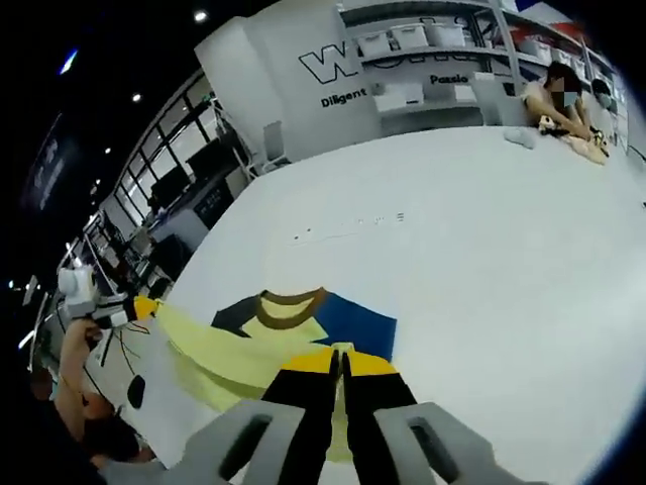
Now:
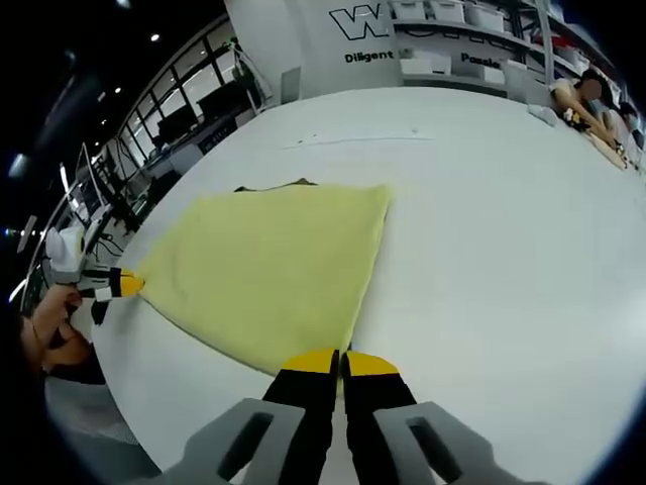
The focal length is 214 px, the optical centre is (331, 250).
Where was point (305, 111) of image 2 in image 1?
[294, 186]
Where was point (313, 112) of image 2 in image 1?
[302, 188]
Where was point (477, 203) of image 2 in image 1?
[458, 299]
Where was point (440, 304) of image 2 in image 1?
[423, 398]
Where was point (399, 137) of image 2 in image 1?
[386, 226]
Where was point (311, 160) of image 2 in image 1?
[310, 264]
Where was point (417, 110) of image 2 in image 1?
[400, 176]
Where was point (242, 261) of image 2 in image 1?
hidden
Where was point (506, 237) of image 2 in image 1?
[481, 330]
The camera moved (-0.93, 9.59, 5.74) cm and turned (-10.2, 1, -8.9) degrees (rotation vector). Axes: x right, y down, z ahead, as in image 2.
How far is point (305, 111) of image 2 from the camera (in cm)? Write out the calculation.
Match in image 1: (294, 186)
Lens distortion: too large to triangulate
Estimated depth ≈ 57.1 cm
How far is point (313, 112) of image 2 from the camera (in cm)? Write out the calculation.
Match in image 1: (302, 188)
Lens distortion: too large to triangulate
Estimated depth ≈ 53.9 cm
